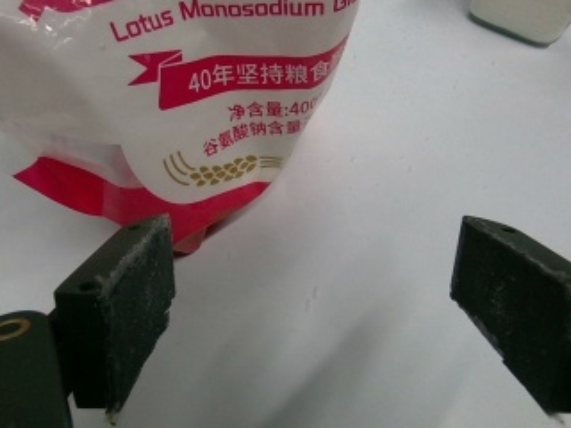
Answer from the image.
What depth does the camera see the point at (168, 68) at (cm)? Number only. 9.0
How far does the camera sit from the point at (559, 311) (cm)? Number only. 6.7
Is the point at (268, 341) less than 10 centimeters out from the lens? No
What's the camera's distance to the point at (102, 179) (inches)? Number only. 4.0
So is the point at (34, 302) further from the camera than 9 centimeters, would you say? Yes
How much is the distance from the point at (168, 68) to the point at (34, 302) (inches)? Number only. 3.8
